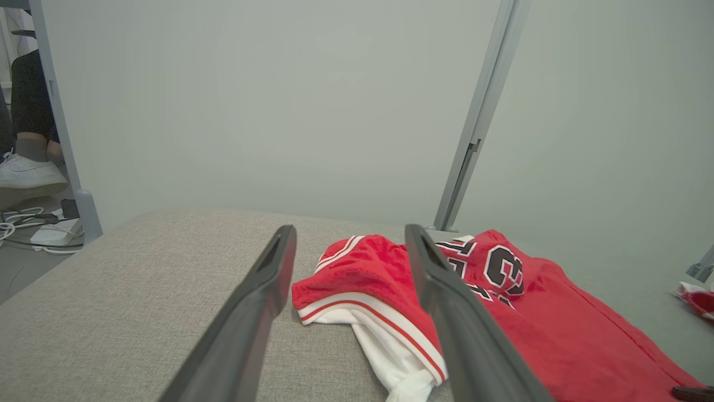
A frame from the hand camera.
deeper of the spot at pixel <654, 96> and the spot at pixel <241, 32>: The spot at pixel <654, 96>
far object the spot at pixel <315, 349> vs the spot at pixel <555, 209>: The spot at pixel <555, 209>
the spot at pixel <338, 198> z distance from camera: 74 cm
